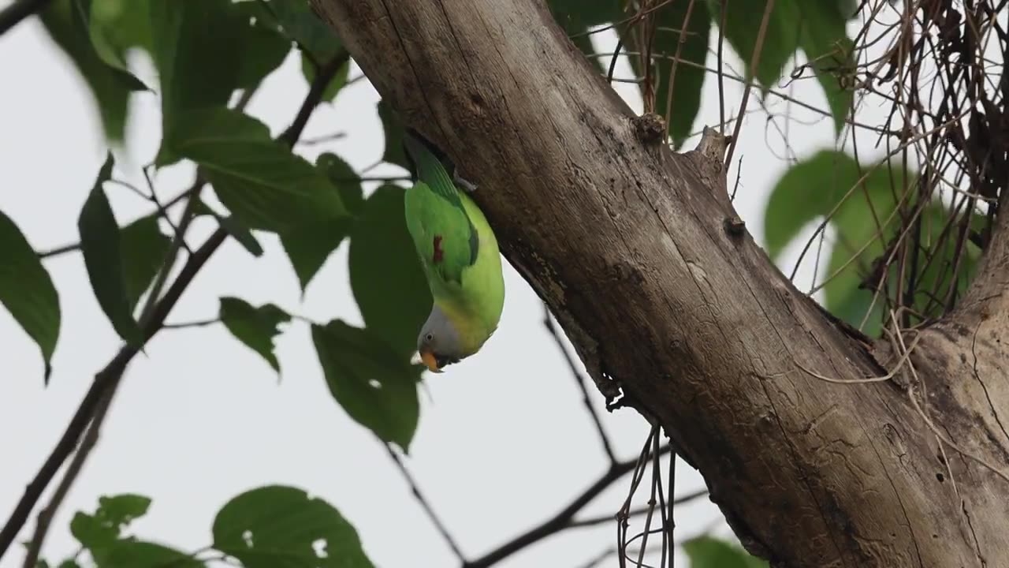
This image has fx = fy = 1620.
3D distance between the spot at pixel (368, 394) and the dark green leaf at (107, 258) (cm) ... 27.5
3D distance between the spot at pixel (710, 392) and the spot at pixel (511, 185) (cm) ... 20.1
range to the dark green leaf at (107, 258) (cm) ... 128.2
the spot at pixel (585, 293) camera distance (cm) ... 113.7
